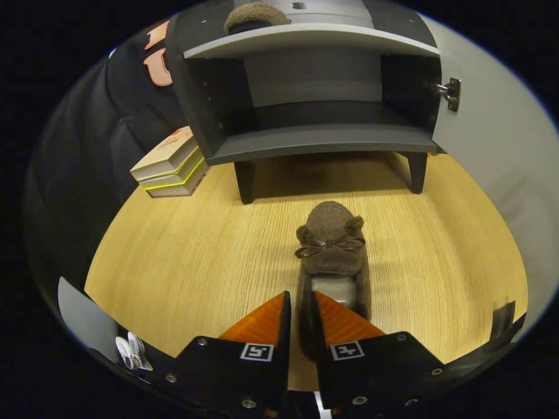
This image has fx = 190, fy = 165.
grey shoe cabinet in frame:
yes
